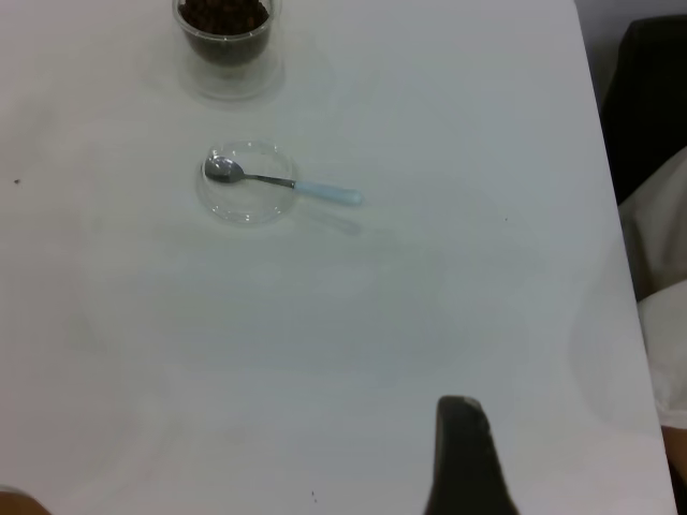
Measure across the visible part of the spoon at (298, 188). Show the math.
Physical size: about 13.5 cm
Edges: (204, 165), (358, 203)
Apparent size = sqrt((358 - 204)^2 + (203 - 165)^2) = 159 px
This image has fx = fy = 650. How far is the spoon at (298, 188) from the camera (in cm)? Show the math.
Distance = focal length * physical size / apparent size = 650 * 13.5 / 159 = 55.2 cm
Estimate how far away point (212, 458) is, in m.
0.45
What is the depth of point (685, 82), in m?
0.79
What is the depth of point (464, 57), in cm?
66.2
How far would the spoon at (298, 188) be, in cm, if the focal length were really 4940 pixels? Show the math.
Distance = focal length * physical size / apparent size = 4940 * 13.5 / 159 = 419.4 cm
